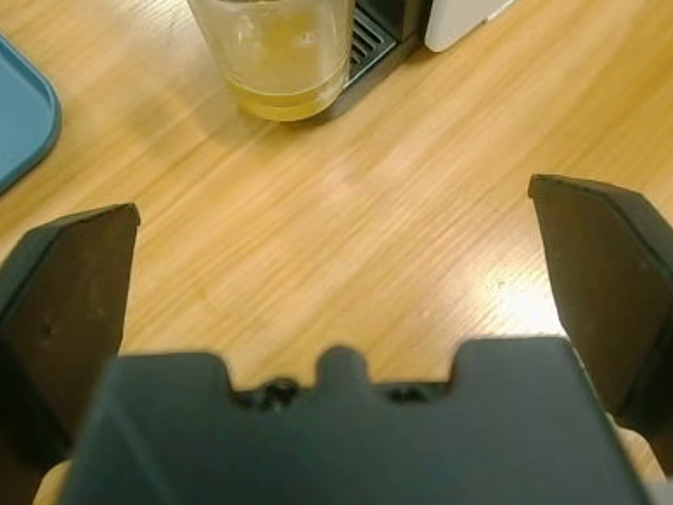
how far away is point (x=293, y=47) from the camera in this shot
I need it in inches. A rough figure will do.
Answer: 8
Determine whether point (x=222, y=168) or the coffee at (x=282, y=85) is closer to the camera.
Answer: coffee at (x=282, y=85)
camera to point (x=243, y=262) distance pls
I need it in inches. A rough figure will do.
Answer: 10
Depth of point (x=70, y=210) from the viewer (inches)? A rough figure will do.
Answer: 11
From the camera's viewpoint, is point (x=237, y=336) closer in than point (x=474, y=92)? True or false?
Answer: true
